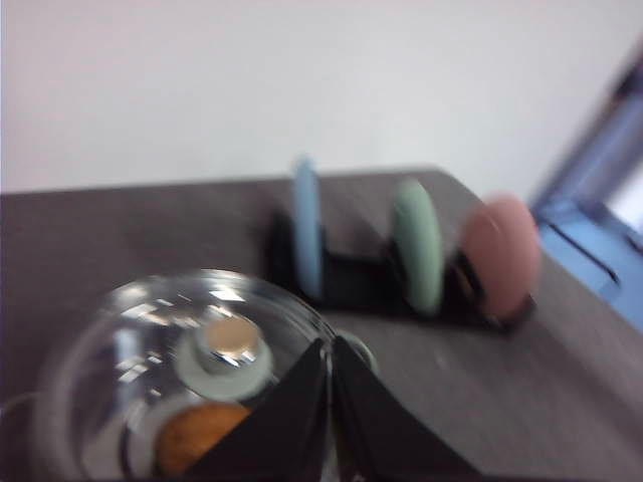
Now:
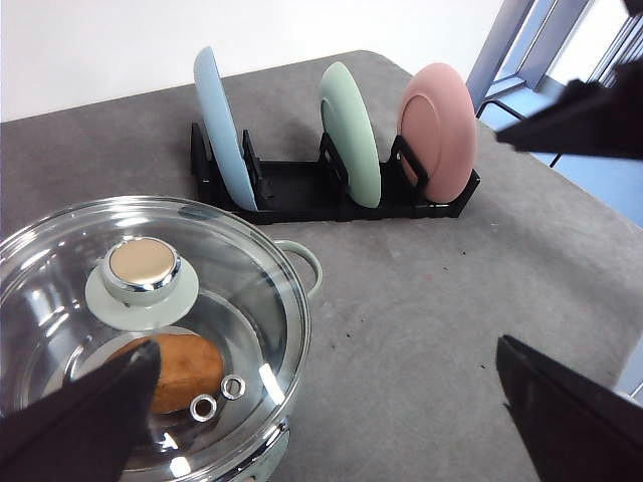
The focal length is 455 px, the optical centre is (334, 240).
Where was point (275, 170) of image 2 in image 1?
[341, 264]
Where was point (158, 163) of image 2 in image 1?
[238, 241]
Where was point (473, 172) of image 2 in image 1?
[529, 296]
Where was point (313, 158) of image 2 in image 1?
[377, 258]
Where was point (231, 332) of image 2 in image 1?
hidden
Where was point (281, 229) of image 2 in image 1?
[336, 318]
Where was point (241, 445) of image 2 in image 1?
out of view
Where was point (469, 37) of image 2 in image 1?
[532, 163]
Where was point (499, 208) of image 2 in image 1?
[550, 333]
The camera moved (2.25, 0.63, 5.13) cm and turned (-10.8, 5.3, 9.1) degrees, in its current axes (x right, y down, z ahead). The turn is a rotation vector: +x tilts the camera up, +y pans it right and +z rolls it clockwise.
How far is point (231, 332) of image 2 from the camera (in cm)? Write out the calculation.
In image 1: hidden, so can't triangulate
Depth by eye ≈ 45.7 cm
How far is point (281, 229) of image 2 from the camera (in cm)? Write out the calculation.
In image 1: (336, 318)
Lens distortion: small
Corrected for the turn = (336, 318) rotated by (10.8, -5.3, -9.1) degrees = (300, 234)
Shift in x = 300 - 281 = 19 px
Pixels from centre = 300 - 334 = -34 px
Depth = (focal length · move right - pixels from centre · move ahead) / shift = (455 · 2.25 - (-34) · 5.13) / 19 = (1023.75 - (-174.42)) / 19 = 1198.17 / 19 = 63.1 cm
